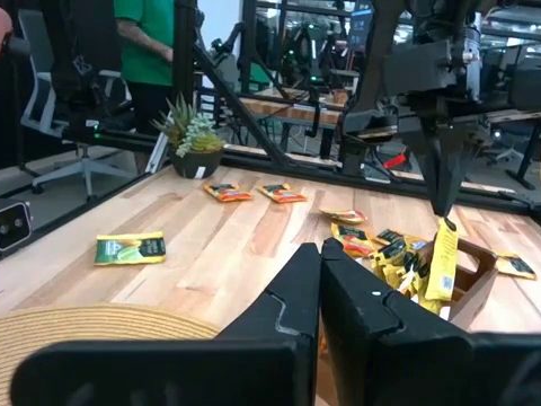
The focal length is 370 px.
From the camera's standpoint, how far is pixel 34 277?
0.378 metres

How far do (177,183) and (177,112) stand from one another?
0.135 meters

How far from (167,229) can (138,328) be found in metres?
0.191

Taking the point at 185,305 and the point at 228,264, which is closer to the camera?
the point at 185,305

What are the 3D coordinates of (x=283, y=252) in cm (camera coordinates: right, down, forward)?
(1.7, 6.3, 47.7)

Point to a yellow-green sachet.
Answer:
[441, 262]

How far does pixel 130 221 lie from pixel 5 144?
2.798 meters

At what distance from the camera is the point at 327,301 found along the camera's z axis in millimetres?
93

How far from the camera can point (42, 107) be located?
2.286 m

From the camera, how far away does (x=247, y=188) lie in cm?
67.6

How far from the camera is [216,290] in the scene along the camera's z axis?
390 millimetres

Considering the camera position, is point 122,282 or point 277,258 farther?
point 277,258

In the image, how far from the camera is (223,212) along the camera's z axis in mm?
571

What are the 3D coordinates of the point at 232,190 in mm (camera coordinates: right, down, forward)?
(-65, -23, 651)

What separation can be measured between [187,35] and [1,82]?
2504 mm

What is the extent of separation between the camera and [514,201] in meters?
0.739

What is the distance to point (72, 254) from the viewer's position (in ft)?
1.394
